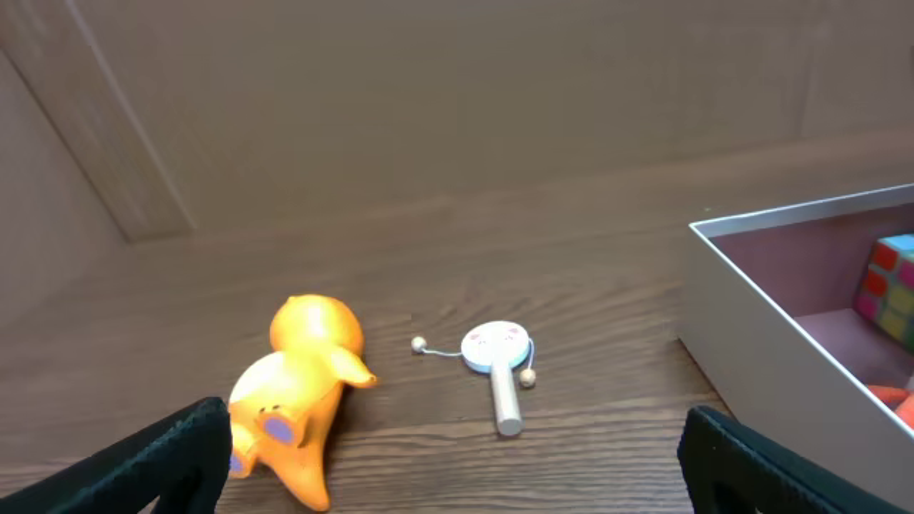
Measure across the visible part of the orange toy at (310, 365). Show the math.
Physical size ≈ 11.1 cm
Edge pixels: (272, 469), (335, 300)
Size in pixels = sqrt((335 - 272)^2 + (469 - 300)^2) = 180 px
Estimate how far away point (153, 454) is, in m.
0.071
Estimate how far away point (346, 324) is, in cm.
31.8
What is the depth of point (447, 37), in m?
0.512
